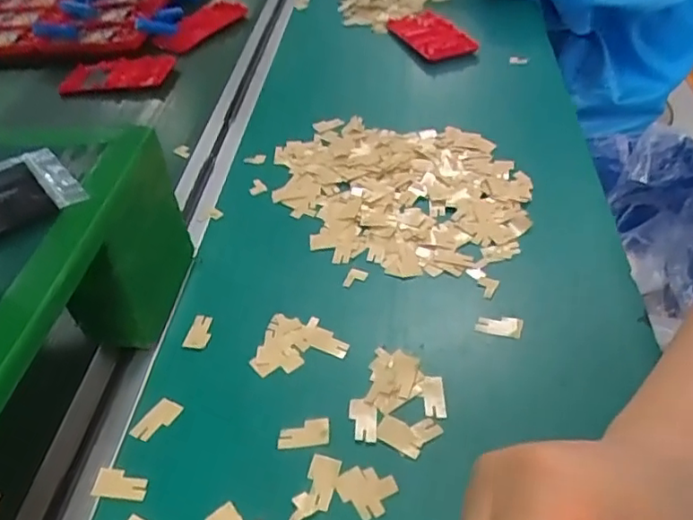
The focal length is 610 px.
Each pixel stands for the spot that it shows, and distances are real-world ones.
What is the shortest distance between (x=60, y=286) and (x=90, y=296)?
0.078 metres

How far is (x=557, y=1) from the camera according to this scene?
72.0 centimetres

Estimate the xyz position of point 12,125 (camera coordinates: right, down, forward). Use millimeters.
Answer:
(-361, -145, 662)

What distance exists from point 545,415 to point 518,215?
16.5 centimetres

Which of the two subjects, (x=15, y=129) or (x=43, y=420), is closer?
(x=43, y=420)

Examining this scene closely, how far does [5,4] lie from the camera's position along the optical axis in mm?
824

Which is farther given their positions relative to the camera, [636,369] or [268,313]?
[268,313]

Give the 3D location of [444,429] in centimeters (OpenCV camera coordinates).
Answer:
(5.3, 9.2, 33.1)

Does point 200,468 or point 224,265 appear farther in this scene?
point 224,265

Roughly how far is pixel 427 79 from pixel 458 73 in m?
0.036

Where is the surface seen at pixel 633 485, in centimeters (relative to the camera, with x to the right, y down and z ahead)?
(8.2, 6.4, 17.4)

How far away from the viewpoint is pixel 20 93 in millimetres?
685

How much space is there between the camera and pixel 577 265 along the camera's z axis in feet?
1.366

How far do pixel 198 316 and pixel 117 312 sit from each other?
57 mm

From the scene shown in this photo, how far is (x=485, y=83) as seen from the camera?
66.3 centimetres

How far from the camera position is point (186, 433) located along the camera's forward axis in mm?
341

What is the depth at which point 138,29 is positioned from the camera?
73.7 cm

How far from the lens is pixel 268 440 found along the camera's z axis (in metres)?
0.333

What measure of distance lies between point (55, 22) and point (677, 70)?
840 mm

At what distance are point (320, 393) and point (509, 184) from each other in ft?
0.765

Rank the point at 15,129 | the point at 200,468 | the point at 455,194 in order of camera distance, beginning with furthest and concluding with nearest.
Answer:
the point at 15,129 → the point at 455,194 → the point at 200,468

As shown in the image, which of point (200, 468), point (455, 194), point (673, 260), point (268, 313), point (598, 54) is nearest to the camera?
point (200, 468)

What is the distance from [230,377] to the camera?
368 millimetres
